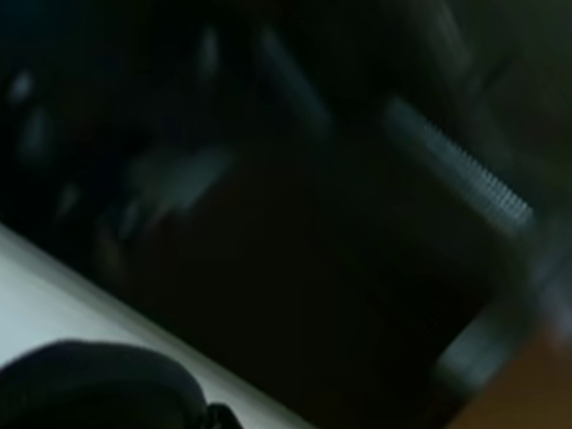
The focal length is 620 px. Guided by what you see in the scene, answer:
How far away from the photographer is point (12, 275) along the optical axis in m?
0.496

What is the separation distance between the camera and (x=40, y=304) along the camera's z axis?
1.709 ft

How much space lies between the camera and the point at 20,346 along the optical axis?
1.690 ft

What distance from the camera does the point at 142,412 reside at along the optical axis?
8.1 cm
